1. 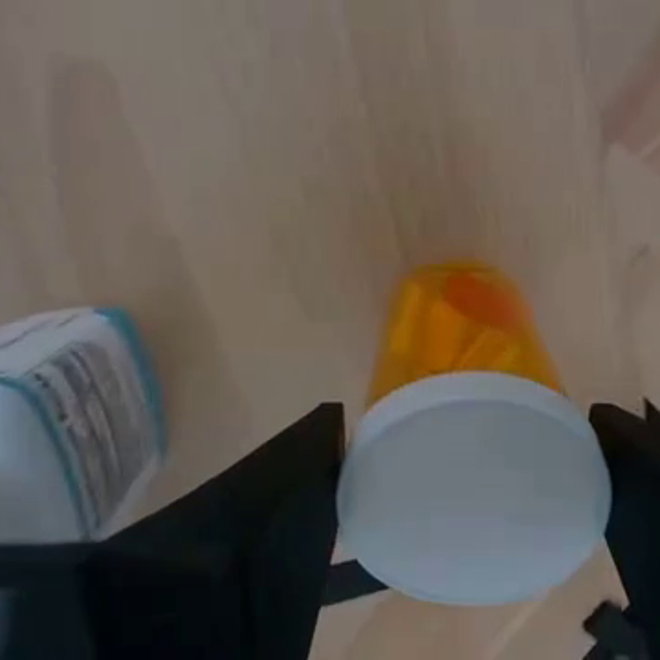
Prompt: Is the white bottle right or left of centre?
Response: left

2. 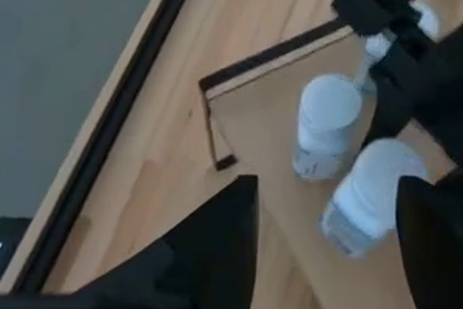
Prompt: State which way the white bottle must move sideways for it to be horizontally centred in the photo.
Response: left

